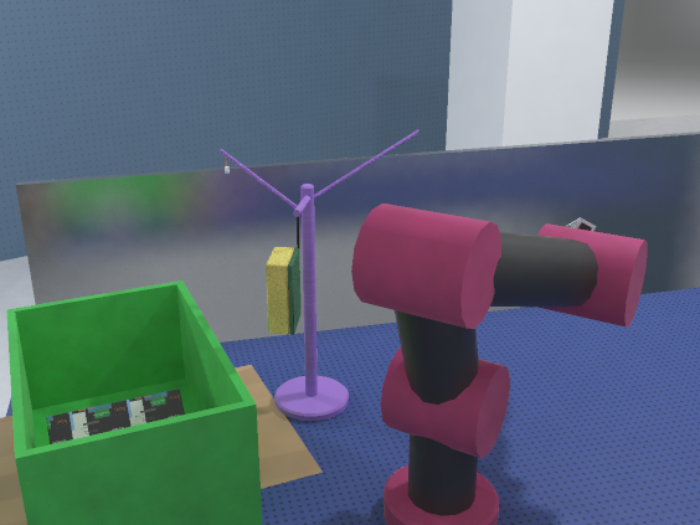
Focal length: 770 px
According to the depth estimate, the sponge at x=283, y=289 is 93.9 centimeters from the camera.
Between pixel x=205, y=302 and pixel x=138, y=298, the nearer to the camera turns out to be pixel x=138, y=298.
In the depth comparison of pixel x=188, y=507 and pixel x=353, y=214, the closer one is pixel x=188, y=507.
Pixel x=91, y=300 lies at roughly 113.5 centimeters from the camera.
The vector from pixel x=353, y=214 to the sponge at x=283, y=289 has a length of 74.2 centimeters.
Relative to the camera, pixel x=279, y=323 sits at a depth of 95.7 centimeters.
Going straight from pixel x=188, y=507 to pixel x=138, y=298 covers 38.3 centimeters.
